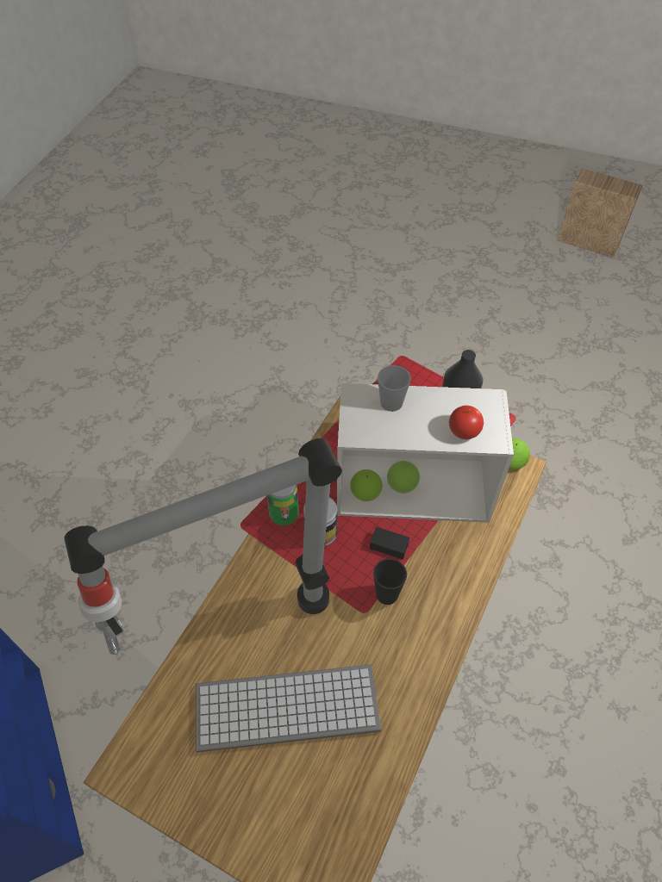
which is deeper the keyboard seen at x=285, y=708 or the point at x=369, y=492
The point at x=369, y=492.
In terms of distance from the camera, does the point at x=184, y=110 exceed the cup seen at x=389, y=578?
Yes.
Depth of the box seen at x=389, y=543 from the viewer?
5.4 feet.
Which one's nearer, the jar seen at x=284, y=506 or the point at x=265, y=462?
The jar seen at x=284, y=506.
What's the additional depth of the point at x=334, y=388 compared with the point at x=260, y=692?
4.9 feet.
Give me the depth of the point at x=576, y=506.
8.6 feet.
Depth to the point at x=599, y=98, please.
12.1 feet.
